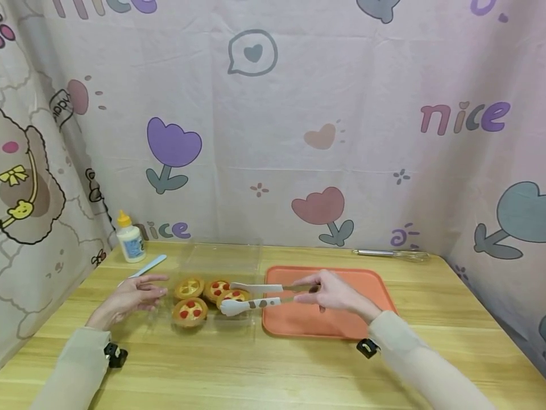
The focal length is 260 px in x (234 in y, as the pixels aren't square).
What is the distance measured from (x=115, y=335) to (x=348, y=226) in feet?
2.145

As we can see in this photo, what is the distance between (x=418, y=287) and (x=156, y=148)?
78.2cm

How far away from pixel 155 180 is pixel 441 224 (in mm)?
822

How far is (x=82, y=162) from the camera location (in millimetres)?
673

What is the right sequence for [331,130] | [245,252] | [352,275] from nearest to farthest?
[331,130] → [352,275] → [245,252]

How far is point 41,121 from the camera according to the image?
1.722 ft

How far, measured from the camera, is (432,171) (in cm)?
70.5

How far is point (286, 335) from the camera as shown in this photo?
21.83 inches

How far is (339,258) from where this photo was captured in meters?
0.782

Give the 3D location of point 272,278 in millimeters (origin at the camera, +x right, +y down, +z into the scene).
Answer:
(-1, 212, 686)

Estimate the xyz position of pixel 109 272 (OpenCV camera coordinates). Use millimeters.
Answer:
(-439, 202, 693)

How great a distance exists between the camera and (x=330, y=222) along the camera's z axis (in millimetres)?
791

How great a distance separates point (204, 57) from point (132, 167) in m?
0.359

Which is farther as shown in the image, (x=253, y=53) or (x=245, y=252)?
(x=245, y=252)

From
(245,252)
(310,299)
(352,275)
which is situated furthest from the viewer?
(245,252)

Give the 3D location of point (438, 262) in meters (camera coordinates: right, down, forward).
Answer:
(0.478, 0.183, 0.779)

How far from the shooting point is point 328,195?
2.433 ft

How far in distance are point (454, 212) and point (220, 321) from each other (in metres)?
0.694

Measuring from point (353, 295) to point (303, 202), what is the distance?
0.344m

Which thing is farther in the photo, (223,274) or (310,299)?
(223,274)

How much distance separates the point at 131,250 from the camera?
0.712 metres

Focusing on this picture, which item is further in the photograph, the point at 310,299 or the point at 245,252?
the point at 245,252

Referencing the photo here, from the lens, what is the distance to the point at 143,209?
2.539ft
